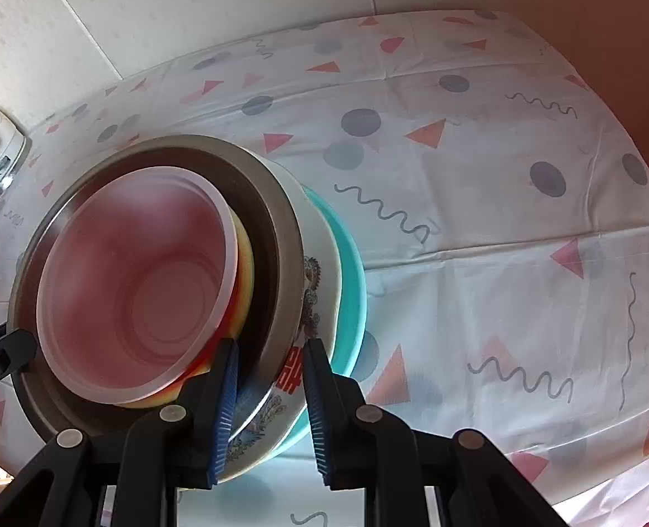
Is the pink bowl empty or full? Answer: It is empty.
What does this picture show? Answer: A robot gripper is poised over a stack of bowls and plates, with a pink bowl on top, on a white cloth patterned with shapes and squiggles.
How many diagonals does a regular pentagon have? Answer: Five diagonals
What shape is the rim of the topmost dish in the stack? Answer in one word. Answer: Round
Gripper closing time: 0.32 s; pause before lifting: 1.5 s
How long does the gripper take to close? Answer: The gripper takes 0.32 s to close.
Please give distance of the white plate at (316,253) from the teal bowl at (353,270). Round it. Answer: 4 cm.
